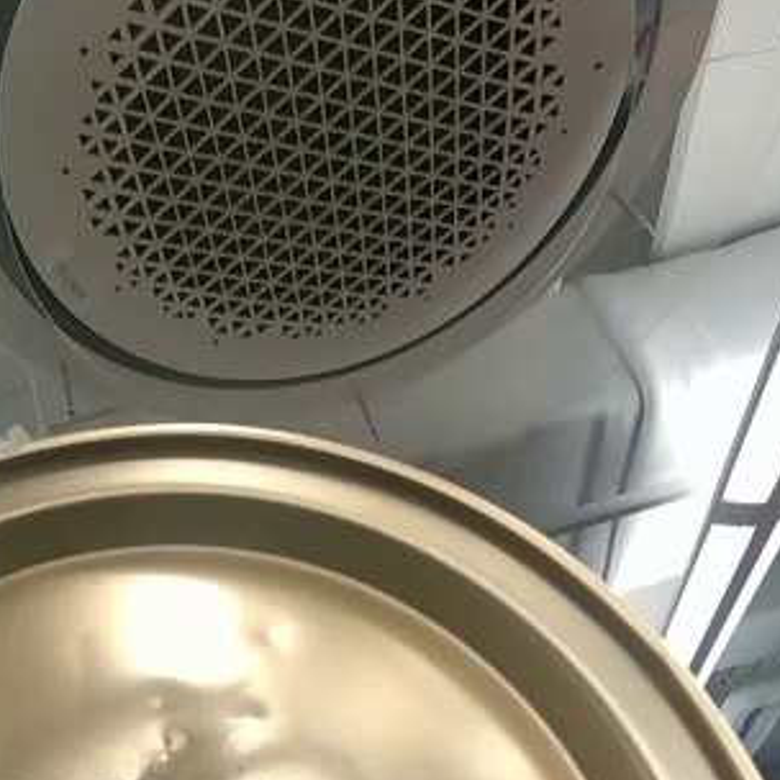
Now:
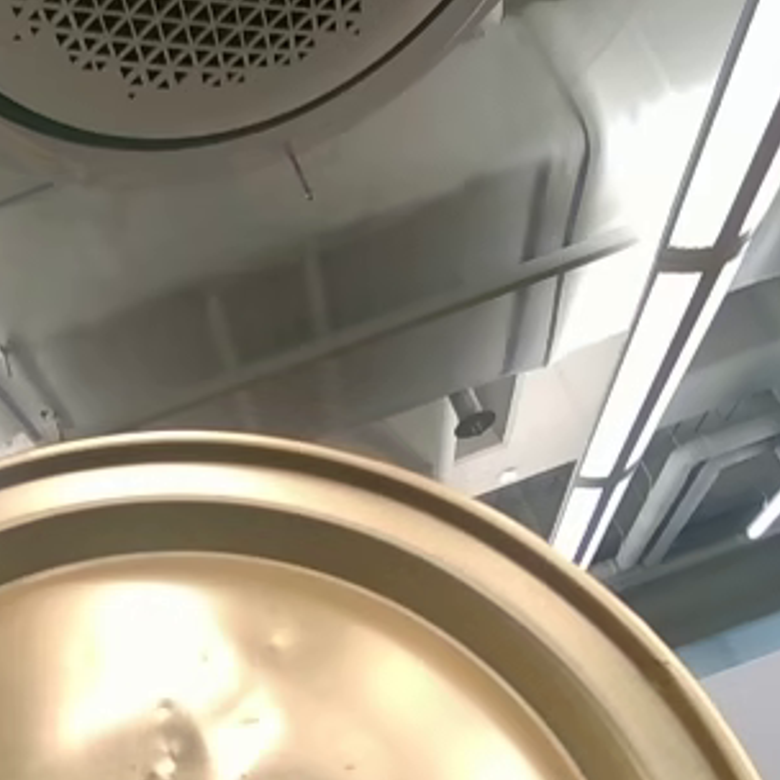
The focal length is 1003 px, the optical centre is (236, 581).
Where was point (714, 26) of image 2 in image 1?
[762, 307]
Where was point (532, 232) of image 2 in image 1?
[588, 479]
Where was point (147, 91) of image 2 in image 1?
[231, 338]
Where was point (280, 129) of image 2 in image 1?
[352, 376]
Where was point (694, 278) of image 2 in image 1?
[748, 530]
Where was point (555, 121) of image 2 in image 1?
[611, 381]
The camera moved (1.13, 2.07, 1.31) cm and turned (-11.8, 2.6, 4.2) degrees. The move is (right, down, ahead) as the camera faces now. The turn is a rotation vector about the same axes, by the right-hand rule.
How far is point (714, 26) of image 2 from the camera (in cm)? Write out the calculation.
In image 1: (762, 307)
Lens distortion: too large to triangulate
Depth by eye ≈ 184.3 cm
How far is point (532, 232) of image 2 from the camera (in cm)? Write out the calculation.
In image 1: (588, 479)
Lens distortion: small
Corrected for the turn = (588, 479) rotated by (11.8, -2.6, -4.2) degrees = (536, 241)
Shift in y = 241 − 232 = 9 px, too small to triangulate
Depth by eye ≈ 203.2 cm
